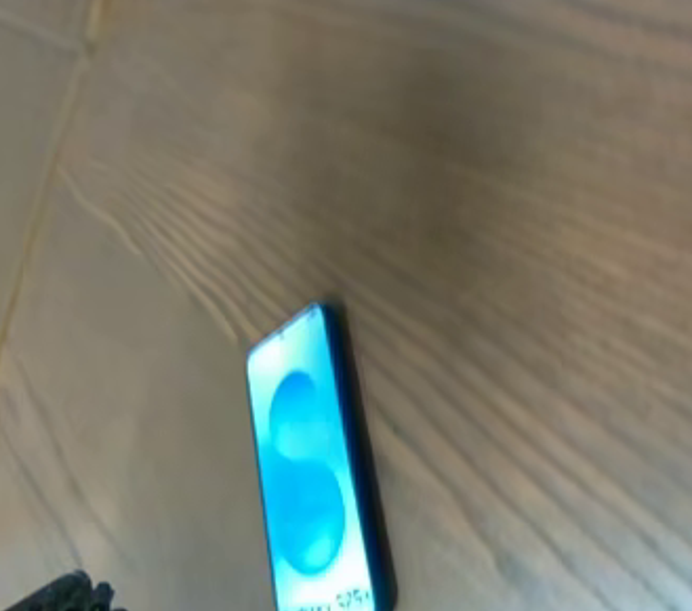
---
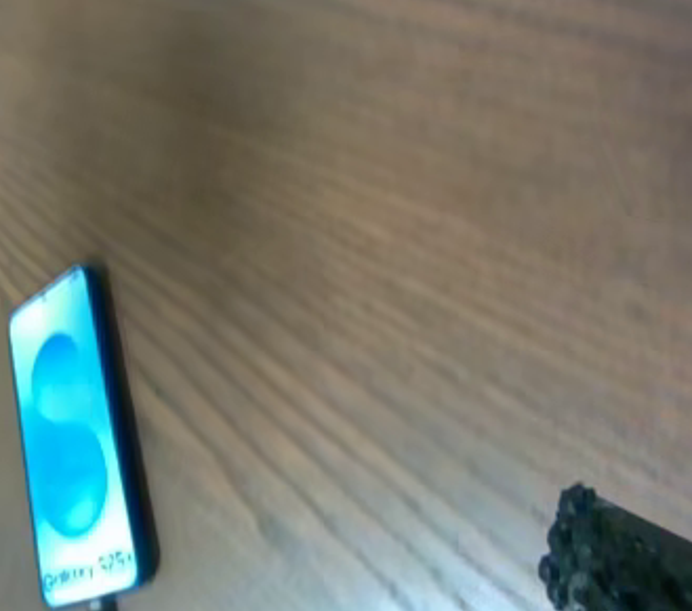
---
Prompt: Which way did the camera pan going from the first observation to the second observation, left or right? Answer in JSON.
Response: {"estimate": "right"}

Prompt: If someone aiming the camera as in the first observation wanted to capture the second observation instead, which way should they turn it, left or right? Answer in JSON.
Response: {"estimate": "right"}

